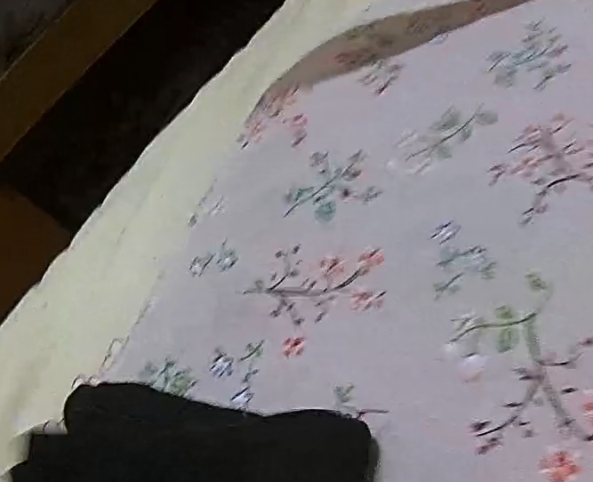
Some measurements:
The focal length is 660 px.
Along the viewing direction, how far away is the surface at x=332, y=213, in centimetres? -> about 26.3 centimetres
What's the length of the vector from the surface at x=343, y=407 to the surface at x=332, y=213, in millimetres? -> about 86 millimetres
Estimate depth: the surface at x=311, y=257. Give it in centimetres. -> about 25.6 centimetres
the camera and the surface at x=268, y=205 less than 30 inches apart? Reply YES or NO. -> YES
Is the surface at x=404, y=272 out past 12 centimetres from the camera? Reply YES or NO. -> YES
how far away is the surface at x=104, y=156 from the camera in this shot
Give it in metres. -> about 0.871 metres
